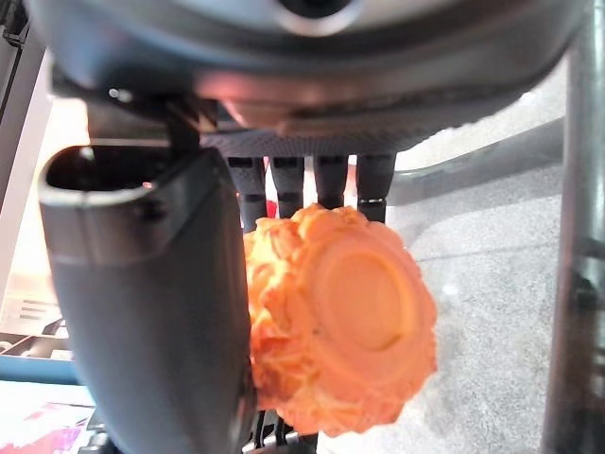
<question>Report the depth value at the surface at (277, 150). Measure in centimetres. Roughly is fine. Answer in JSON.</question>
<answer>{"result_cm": 10}</answer>
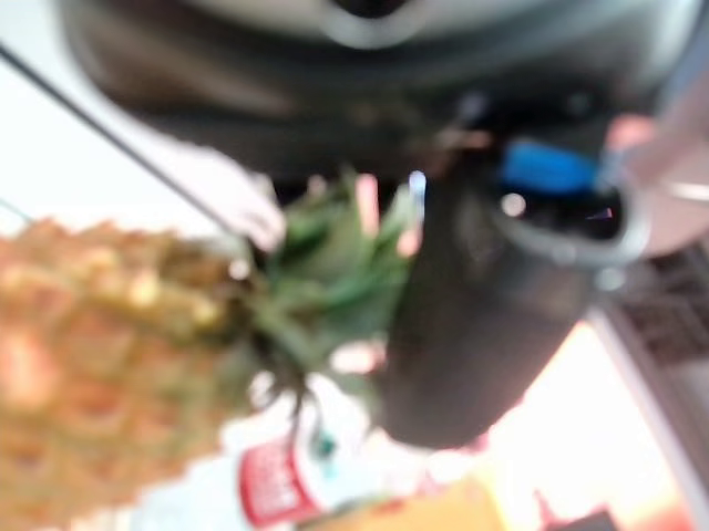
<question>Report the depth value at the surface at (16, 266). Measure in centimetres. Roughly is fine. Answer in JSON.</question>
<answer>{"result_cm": 5}</answer>
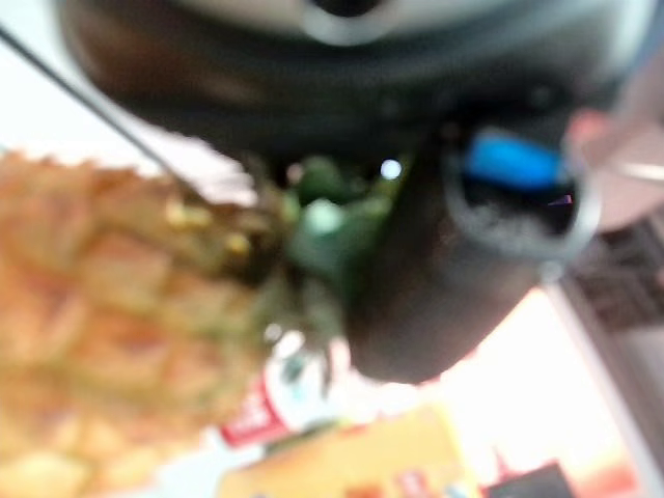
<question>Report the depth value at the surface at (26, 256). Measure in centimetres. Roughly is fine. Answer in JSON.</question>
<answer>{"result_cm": 5}</answer>
